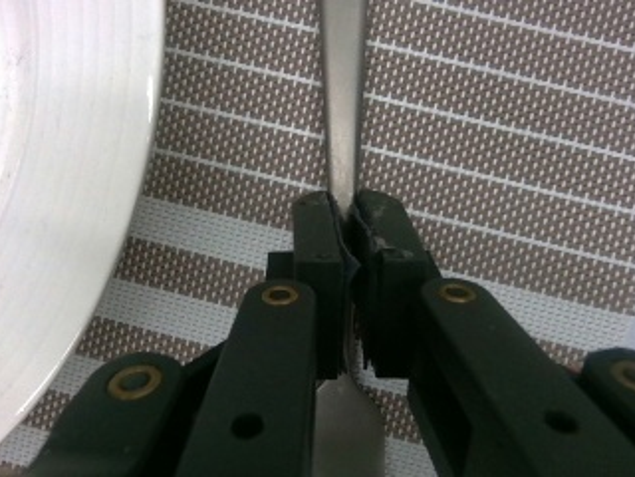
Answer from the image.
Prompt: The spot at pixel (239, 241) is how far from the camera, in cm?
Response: 11.1

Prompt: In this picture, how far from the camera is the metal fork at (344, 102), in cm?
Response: 10.6

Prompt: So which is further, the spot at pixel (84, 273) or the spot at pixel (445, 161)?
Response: spot at pixel (445, 161)

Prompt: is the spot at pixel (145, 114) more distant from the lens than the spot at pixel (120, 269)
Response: No.

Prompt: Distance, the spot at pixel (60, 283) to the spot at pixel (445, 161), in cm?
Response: 8.9

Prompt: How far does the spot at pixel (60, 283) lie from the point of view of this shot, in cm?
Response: 7.8

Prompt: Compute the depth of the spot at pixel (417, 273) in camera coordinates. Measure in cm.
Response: 7.5

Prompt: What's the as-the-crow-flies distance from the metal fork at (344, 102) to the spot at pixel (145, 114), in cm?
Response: 5.0

